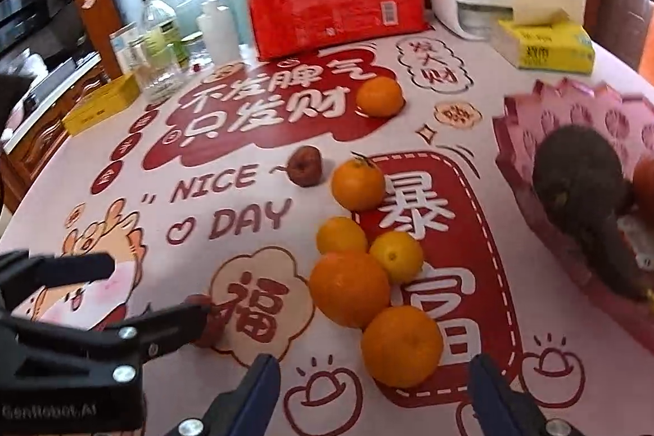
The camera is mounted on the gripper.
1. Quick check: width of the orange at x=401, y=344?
39 millimetres
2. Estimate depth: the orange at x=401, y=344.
158 millimetres
